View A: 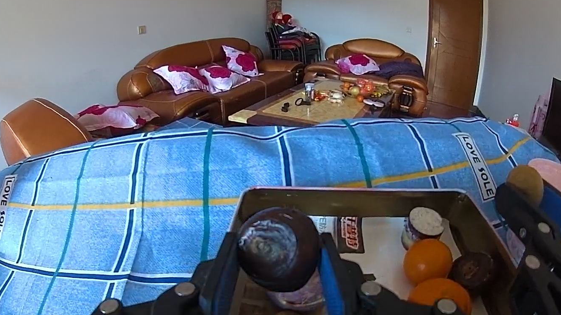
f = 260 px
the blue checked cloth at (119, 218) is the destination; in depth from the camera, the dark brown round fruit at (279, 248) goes farther
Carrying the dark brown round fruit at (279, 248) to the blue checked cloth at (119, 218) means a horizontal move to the left in the frame.
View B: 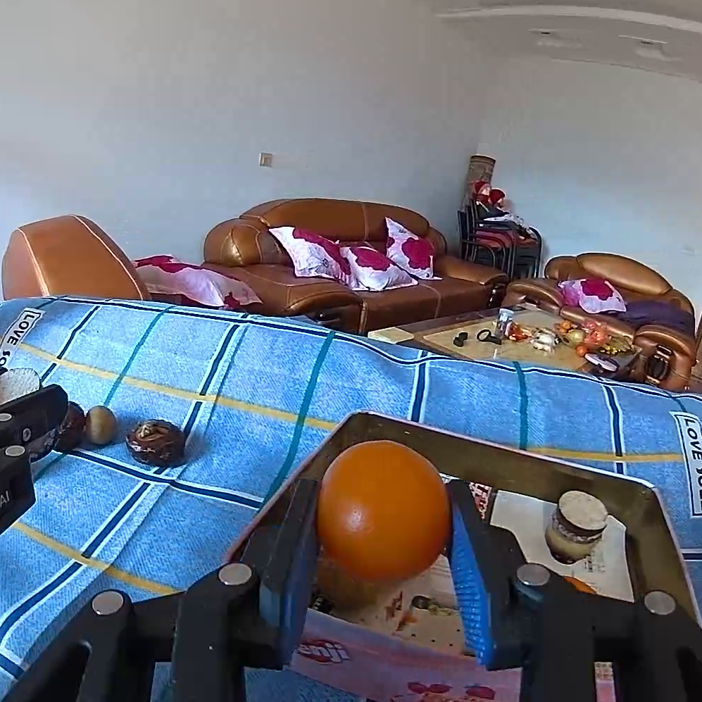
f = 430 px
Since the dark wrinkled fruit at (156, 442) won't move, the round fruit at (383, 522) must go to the left in the image to meet it.
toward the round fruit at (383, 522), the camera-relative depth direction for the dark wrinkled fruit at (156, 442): closer
